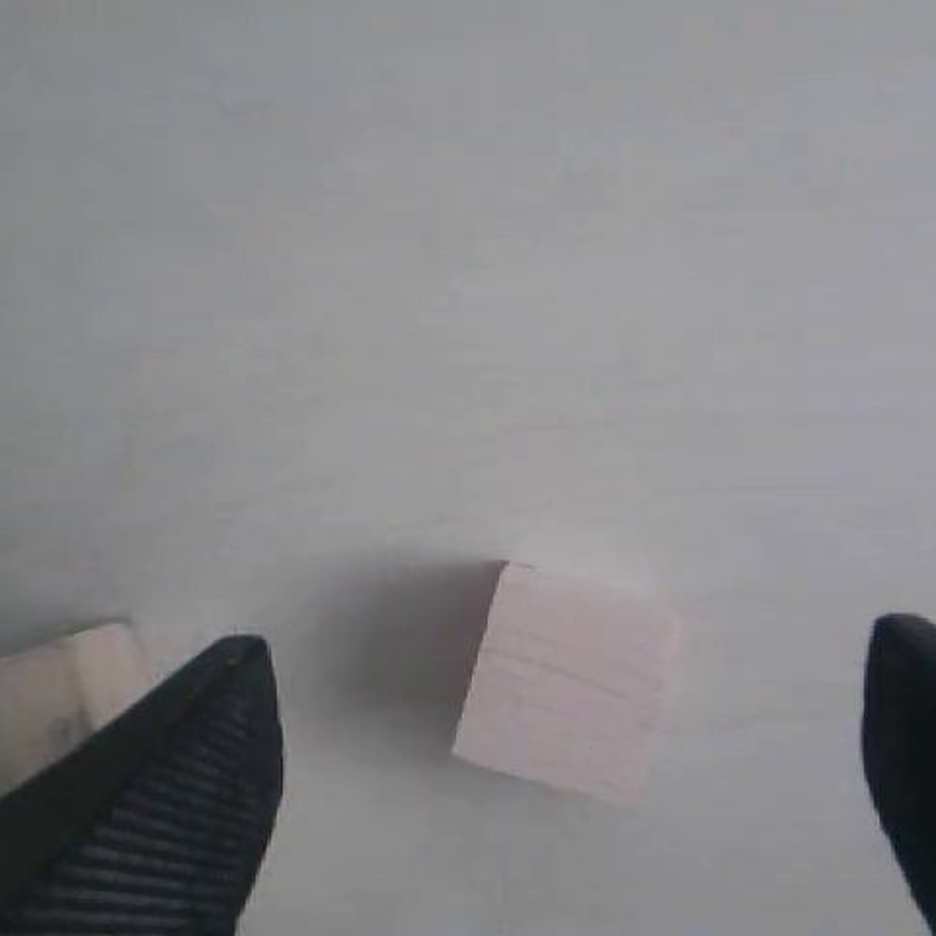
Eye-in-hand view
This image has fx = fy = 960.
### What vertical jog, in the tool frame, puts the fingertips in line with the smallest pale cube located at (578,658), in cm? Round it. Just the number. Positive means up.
-4

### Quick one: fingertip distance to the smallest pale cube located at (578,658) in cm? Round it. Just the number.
8

